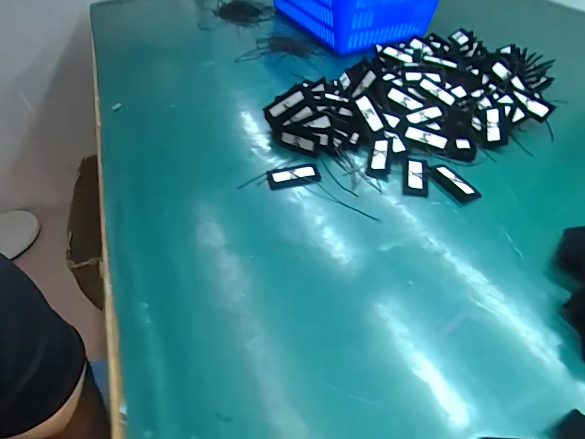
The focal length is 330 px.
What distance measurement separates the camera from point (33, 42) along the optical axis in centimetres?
113.1

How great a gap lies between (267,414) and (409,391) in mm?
121

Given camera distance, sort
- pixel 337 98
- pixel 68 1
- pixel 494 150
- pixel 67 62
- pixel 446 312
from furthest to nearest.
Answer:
pixel 67 62
pixel 68 1
pixel 337 98
pixel 494 150
pixel 446 312

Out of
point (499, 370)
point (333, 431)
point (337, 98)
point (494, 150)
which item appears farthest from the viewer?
point (337, 98)

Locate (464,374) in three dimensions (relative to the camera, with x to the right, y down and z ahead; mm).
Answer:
(150, 136, 290)

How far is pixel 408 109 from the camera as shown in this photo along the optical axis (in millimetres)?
526

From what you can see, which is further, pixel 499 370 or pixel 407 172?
pixel 407 172

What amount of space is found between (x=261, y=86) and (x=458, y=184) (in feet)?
1.403

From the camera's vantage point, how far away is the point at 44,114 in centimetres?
127.8

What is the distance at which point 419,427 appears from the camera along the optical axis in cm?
26.3

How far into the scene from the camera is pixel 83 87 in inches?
47.78

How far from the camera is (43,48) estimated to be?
1.138 meters

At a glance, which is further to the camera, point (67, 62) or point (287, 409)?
point (67, 62)

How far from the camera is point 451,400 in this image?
27.6cm

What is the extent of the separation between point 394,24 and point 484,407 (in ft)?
2.513

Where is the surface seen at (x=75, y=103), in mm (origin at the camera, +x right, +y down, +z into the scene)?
(-823, -441, 1258)

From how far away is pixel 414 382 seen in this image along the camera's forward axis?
0.285 m

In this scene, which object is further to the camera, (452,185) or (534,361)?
(452,185)

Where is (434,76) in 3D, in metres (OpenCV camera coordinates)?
(0.240, -0.243, 0.563)

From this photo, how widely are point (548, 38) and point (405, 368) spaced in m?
1.284

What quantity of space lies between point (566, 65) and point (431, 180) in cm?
116.1

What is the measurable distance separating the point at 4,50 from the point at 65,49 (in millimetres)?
242

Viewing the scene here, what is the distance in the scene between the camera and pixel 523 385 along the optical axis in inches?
10.99
